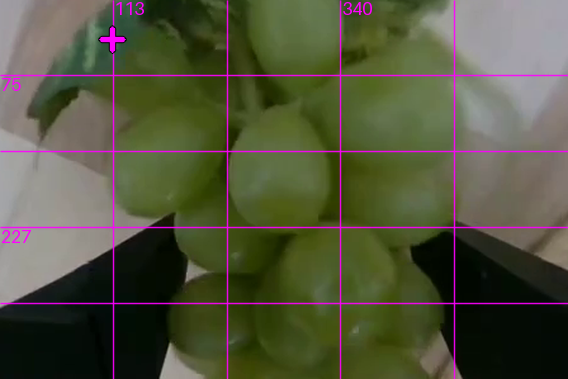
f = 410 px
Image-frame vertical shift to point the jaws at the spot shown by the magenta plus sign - up
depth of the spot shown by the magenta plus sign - 8.1cm
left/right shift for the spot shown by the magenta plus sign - 4.0cm left
